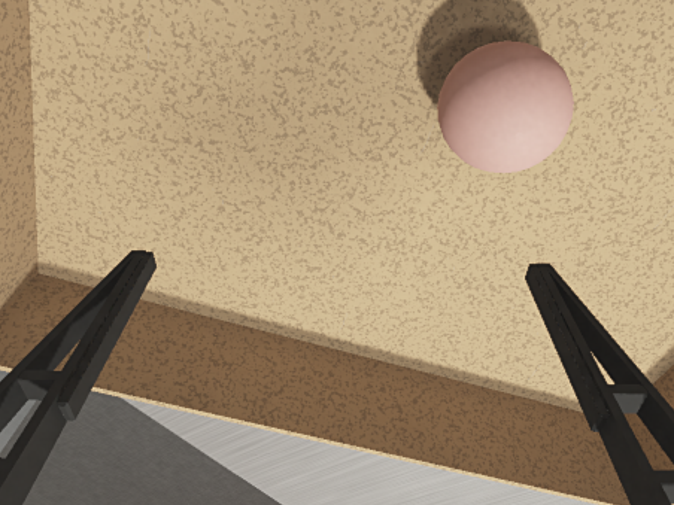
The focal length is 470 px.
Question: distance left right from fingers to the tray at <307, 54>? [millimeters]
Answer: 14 millimeters to the left

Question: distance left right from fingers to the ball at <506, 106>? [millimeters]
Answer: 43 millimeters to the right

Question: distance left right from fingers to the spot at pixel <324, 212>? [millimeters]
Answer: 11 millimeters to the left

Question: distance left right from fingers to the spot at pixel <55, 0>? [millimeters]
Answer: 95 millimeters to the left

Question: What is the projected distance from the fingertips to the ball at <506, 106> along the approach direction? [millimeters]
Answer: around 48 millimeters

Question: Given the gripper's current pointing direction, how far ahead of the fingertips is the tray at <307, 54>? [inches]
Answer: around 3.5 inches

